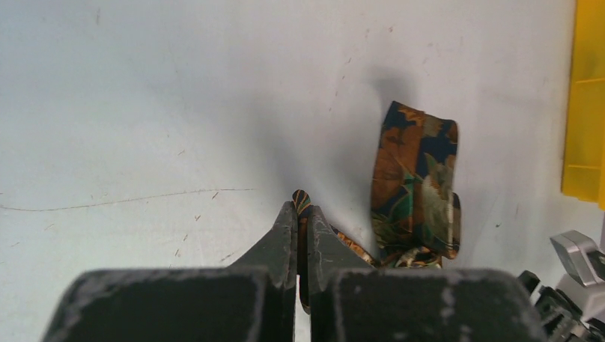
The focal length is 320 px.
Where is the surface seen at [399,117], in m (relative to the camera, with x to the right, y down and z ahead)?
(0.085, -0.047, 0.281)

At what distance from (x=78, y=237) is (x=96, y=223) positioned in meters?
0.012

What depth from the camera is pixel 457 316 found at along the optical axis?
31 mm

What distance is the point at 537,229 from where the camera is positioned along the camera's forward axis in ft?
1.562

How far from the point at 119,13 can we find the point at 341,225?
224 mm

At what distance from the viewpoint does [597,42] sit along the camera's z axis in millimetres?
440

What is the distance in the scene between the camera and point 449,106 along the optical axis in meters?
0.345

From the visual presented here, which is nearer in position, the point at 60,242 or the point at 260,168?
the point at 60,242

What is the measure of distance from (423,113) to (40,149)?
10.39 inches

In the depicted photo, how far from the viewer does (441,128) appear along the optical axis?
0.829 feet

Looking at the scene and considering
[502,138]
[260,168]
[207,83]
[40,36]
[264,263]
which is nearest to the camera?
[264,263]

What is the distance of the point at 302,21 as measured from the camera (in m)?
0.249

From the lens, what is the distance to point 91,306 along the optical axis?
3.3 centimetres

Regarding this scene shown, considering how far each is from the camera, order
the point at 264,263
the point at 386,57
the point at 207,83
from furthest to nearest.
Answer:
1. the point at 386,57
2. the point at 207,83
3. the point at 264,263

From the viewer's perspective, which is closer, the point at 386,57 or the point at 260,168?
the point at 260,168

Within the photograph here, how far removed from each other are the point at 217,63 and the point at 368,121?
0.140m

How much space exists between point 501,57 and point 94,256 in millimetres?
456

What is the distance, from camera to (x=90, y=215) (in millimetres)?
194

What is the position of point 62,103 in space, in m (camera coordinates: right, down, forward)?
(-0.134, -0.038, 0.182)

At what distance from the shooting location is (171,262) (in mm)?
219

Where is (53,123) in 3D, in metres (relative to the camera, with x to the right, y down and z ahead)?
(-0.138, -0.026, 0.181)

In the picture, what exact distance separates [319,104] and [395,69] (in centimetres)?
9.3

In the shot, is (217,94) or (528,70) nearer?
(217,94)
